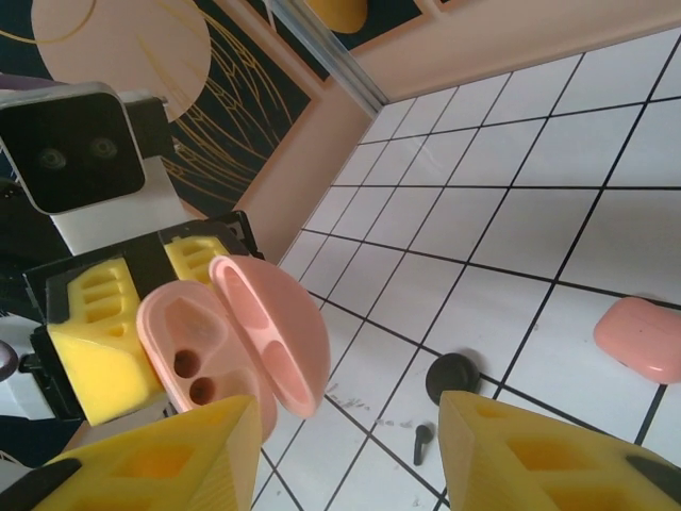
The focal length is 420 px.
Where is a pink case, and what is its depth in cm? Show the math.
Position in the image: (636, 332)
Edges: (630, 367), (660, 307)
Size in pixels = √((660 − 630)² + (367 − 307)²) = 67 px
Actual size ≈ 4.4 cm
Depth = focal length × actual size ÷ size in pixels = 420 × 4.4 ÷ 67 = 27.6 cm
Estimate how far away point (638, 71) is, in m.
0.42
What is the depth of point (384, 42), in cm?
73.2
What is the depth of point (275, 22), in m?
0.77
